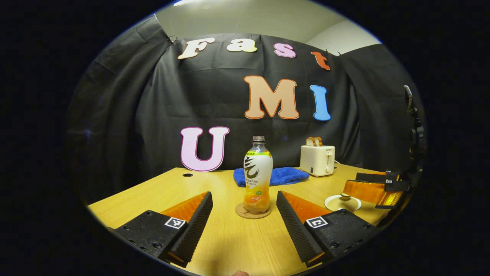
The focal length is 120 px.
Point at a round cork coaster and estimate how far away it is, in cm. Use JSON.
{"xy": [240, 210], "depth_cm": 25.8}
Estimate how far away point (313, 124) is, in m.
0.711
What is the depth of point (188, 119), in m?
0.666
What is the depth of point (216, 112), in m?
0.673
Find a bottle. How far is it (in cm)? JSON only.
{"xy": [257, 161], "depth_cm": 23.0}
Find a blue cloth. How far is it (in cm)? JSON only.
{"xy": [286, 175], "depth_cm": 47.1}
